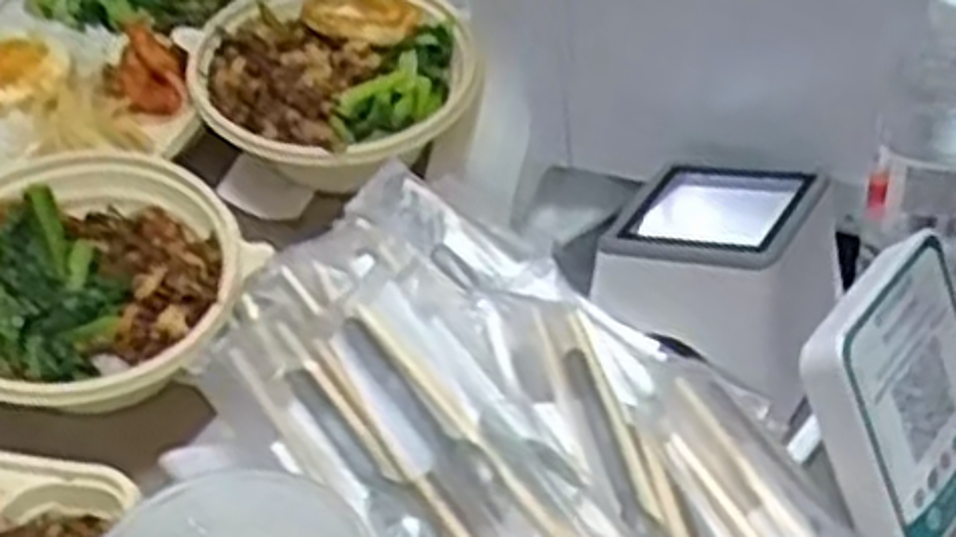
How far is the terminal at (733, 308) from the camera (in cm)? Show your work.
Edge pixels: (595, 259), (802, 394)
Real size: about 13.2 cm
Size in the image = sqrt((802 - 595)^2 + (394 - 259)^2) = 247 px
Focal length: about 1300 px
Depth = focal length * real size / size in the image = 1300 * 13.2 / 247 = 69.5 cm
